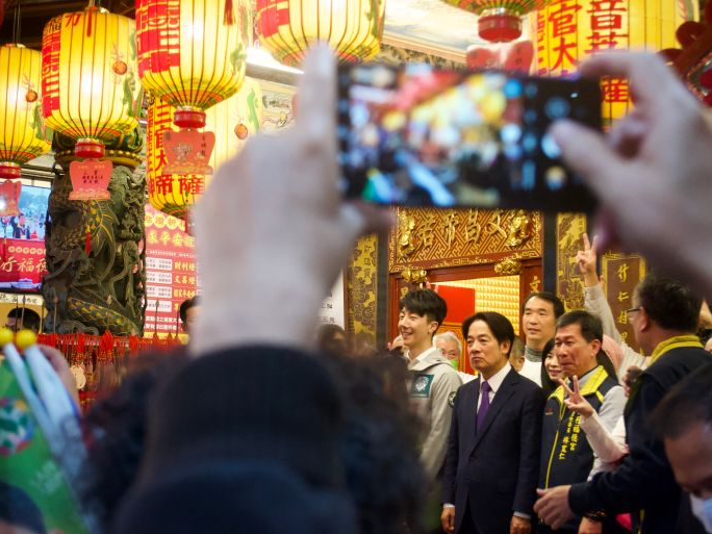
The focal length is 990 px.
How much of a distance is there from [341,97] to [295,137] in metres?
0.11

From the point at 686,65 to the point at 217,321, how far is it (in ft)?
7.75

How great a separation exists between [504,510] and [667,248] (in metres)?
4.47

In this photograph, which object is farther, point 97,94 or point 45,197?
point 45,197

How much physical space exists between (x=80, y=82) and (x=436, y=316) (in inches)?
105

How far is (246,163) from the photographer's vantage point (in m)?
0.71

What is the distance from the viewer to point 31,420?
106cm

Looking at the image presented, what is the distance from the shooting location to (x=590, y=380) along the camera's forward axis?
15.2 feet

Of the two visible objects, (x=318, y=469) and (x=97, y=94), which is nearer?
(x=318, y=469)

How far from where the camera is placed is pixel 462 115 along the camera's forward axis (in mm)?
861

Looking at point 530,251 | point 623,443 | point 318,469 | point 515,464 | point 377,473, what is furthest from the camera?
point 530,251

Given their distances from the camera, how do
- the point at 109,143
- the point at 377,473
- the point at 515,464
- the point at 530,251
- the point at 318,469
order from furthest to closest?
the point at 530,251 > the point at 109,143 > the point at 515,464 > the point at 377,473 > the point at 318,469

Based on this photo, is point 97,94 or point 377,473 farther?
point 97,94

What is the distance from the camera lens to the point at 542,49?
4194 mm

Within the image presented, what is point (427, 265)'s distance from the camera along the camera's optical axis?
11.1m

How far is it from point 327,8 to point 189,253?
27.3 ft

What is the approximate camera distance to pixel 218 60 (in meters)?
5.49

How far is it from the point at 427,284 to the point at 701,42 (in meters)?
8.44

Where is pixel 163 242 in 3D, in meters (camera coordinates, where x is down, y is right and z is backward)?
(-0.32, -2.49, -12.76)

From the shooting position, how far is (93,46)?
20.4 feet

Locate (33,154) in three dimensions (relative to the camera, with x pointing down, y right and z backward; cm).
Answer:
(-83, -238, -725)

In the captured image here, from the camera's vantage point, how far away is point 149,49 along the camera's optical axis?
5.50m

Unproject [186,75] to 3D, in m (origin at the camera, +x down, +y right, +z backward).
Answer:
(-1.06, -0.94, -5.47)
